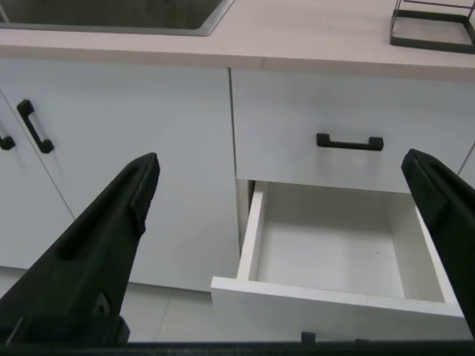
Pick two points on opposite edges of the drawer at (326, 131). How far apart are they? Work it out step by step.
True span ≈ 37.1 cm
Edges: (234, 126), (474, 139)
Span in pixels = √((474 − 234)² + (139 − 126)²) = 240 px
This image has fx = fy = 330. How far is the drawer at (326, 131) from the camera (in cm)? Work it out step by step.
Depth = focal length × true span / span in pixels = 330 × 37.1 / 240 = 51.0 cm
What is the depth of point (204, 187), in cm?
61.9
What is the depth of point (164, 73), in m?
0.47
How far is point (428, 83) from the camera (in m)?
0.44
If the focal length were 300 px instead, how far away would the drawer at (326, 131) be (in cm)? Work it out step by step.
Depth = focal length × true span / span in pixels = 300 × 37.1 / 240 = 46.4 cm
